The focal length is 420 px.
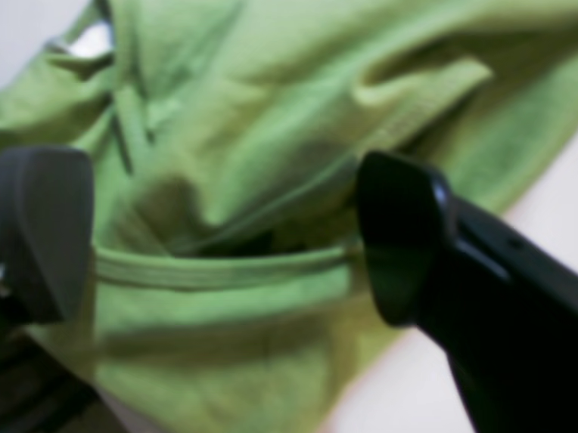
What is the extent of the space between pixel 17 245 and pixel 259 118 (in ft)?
0.29

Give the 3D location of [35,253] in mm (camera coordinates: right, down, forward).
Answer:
(-43, 6, 65)

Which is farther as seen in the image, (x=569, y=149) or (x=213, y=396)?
(x=569, y=149)

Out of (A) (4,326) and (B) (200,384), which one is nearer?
(A) (4,326)

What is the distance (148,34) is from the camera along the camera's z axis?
153 mm

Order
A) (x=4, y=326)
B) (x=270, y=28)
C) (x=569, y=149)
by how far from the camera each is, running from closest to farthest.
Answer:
1. (x=4, y=326)
2. (x=270, y=28)
3. (x=569, y=149)

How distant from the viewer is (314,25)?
0.436ft

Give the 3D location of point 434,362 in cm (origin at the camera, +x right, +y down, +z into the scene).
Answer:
(5.9, 6.1, 18.6)

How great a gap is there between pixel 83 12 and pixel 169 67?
1.77 inches

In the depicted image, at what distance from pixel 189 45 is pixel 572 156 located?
16.9 cm

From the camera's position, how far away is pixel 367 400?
7.10 inches

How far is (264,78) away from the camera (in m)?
0.13

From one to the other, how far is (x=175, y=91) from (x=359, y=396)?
146 mm

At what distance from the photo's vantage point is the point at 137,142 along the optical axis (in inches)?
5.66

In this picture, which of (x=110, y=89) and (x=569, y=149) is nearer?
(x=110, y=89)

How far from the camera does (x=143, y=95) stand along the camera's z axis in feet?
0.52

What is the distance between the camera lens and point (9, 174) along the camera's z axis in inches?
2.48

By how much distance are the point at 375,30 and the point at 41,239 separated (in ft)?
0.39

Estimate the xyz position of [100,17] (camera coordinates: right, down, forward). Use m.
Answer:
(-0.077, -0.081, 0.158)

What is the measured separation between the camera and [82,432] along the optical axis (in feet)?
2.52

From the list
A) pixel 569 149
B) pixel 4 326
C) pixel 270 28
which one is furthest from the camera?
pixel 569 149

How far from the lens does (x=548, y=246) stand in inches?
7.63

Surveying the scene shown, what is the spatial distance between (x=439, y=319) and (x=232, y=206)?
0.254 feet
